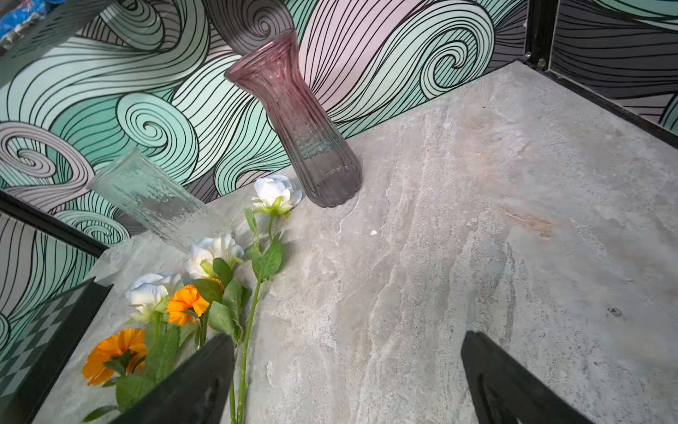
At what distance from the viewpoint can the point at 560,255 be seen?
0.741 ft

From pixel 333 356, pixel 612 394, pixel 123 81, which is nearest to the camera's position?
pixel 612 394

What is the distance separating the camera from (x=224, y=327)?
31.4cm

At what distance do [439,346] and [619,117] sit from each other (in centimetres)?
34.6

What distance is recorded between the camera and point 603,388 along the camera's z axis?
16.7cm

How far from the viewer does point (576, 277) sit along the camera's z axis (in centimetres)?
21.1

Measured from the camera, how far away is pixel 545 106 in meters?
0.35

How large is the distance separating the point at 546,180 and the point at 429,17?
1.115 feet

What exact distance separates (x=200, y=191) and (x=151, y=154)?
124 millimetres

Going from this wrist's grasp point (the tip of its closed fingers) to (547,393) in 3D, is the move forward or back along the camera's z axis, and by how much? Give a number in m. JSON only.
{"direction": "back", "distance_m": 0.031}

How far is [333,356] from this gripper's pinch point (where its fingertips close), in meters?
0.18

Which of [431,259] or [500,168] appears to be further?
[500,168]

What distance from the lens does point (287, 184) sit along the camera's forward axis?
423 millimetres

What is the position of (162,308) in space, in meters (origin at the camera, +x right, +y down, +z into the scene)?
(-0.286, 0.146, 0.374)

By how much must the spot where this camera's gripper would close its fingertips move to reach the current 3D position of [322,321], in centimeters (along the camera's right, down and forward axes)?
(-2.5, 7.2, 18.5)

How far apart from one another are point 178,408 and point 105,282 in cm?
70.2

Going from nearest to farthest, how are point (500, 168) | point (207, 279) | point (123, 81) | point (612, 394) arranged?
point (612, 394)
point (500, 168)
point (207, 279)
point (123, 81)

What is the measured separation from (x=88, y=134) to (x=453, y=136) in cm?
73.5

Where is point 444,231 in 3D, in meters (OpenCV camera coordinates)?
(0.122, 0.024, 0.288)

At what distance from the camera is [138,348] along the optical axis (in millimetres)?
357

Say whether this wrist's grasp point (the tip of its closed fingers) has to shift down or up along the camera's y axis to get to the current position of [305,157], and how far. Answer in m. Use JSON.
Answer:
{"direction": "up", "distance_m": 0.123}

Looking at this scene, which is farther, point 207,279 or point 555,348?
point 207,279

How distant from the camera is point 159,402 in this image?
0.07m

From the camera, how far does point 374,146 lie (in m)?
0.45

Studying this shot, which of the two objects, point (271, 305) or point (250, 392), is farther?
point (271, 305)

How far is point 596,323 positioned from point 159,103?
70.8 centimetres

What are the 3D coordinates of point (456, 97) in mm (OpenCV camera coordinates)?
(210, -194, 443)
